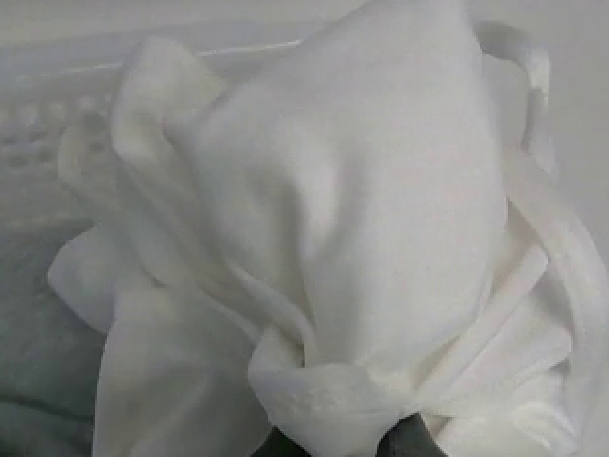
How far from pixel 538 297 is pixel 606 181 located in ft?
1.058

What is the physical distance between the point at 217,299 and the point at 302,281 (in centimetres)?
2.2

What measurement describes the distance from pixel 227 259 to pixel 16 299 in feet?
0.536

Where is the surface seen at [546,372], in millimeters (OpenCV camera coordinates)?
(42, 25, 132)

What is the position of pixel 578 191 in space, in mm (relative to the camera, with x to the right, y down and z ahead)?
(152, -20, 426)

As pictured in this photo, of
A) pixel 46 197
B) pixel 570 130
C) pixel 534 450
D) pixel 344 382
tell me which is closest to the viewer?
pixel 344 382

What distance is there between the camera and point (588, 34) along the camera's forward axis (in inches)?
18.01

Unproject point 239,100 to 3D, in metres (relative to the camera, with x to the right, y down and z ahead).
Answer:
(-0.011, -0.021, 0.132)

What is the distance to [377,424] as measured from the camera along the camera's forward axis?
10.4 centimetres

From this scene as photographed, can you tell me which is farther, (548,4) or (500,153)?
(548,4)

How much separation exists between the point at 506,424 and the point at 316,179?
5.2 centimetres

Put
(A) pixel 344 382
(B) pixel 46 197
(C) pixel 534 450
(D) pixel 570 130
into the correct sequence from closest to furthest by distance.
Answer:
(A) pixel 344 382
(C) pixel 534 450
(B) pixel 46 197
(D) pixel 570 130

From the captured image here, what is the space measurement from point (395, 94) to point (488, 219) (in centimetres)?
2.6

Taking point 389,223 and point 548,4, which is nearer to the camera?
point 389,223

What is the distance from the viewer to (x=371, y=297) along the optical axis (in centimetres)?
11.3

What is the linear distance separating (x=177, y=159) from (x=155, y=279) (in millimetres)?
22

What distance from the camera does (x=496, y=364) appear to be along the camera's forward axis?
126 mm

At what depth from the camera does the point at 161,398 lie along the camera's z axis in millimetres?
139

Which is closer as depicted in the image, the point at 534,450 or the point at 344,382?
the point at 344,382

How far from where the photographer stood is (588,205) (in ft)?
1.394

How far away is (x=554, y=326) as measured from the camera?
135 millimetres

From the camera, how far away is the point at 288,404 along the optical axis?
10.2 centimetres

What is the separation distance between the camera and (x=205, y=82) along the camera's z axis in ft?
0.480
